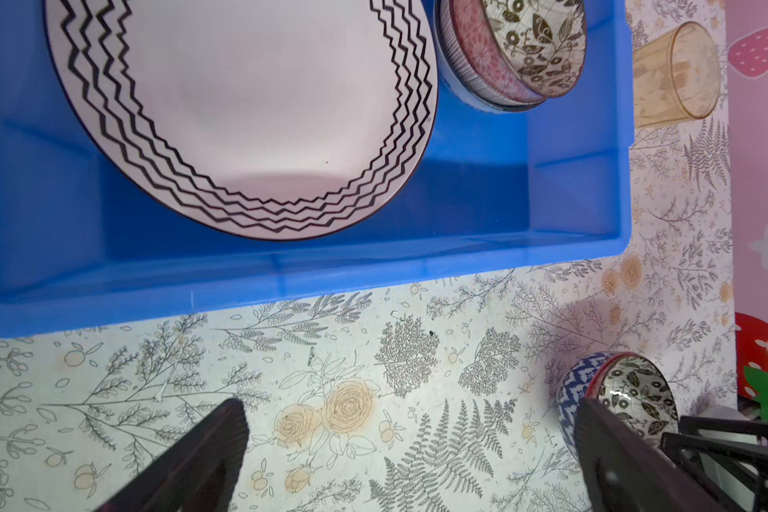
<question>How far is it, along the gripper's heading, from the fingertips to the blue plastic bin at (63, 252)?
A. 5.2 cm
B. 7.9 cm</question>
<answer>B</answer>
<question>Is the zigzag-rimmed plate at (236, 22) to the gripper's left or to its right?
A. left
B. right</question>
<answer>A</answer>
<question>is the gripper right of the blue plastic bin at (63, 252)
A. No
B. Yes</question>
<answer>B</answer>
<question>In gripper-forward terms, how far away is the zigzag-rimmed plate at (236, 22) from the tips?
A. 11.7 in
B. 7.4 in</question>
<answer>B</answer>
